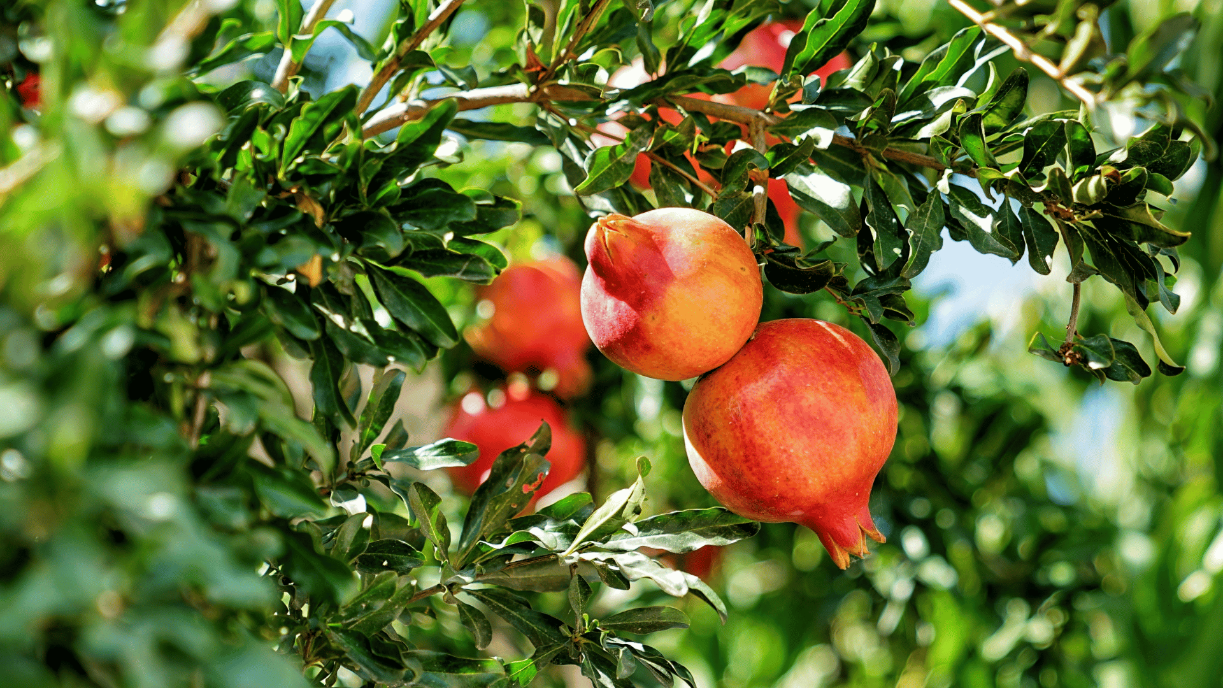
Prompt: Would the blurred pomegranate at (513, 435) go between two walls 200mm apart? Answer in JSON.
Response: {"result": true}

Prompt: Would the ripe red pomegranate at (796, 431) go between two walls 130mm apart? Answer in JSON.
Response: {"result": true}

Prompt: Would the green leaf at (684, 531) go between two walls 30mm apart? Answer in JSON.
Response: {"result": true}

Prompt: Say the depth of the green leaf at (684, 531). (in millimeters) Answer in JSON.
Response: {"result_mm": 461}

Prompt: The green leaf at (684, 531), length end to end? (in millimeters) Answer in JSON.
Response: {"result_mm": 59}

